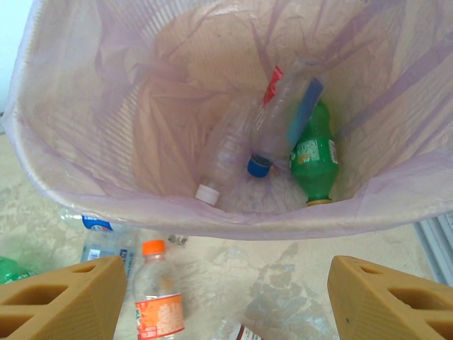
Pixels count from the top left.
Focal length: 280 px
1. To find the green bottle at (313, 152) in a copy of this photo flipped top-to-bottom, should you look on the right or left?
right
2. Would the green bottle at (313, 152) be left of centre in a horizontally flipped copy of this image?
yes
